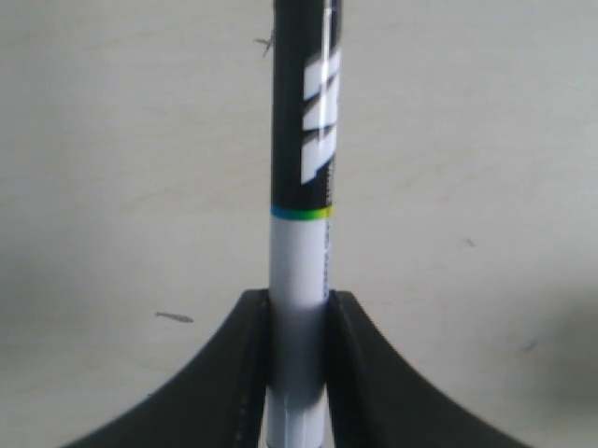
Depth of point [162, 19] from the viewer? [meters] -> approximately 0.158 m
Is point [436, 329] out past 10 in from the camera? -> no
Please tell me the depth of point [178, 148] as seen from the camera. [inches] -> approximately 6.5 in
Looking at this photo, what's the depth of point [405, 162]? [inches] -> approximately 6.8 in
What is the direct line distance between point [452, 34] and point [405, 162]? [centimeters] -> approximately 4.9 cm
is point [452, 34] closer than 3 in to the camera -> no
